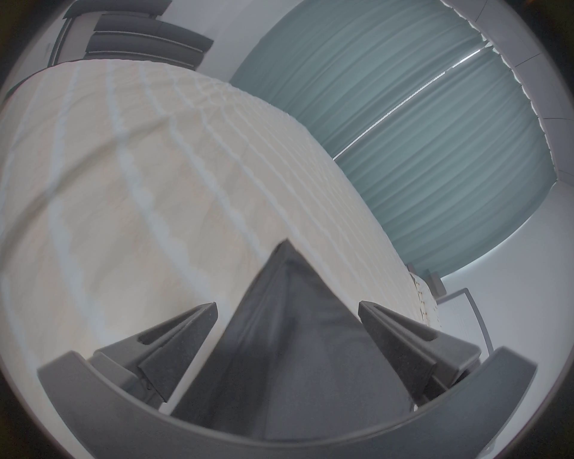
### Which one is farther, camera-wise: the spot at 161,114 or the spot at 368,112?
The spot at 368,112.

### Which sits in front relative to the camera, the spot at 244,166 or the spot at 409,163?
The spot at 244,166.

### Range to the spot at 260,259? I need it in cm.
16.4 centimeters.

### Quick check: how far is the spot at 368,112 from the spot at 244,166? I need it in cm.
142.7 centimeters.

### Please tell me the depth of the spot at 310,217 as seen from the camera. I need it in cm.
29.2 centimeters.

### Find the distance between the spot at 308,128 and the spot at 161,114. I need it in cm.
146.3 centimeters.

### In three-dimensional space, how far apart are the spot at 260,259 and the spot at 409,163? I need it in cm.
151.8 centimeters.

